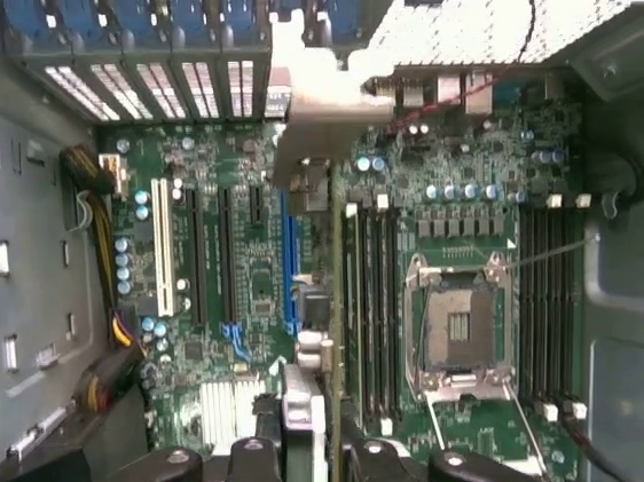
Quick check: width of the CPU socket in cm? 7.7 centimeters
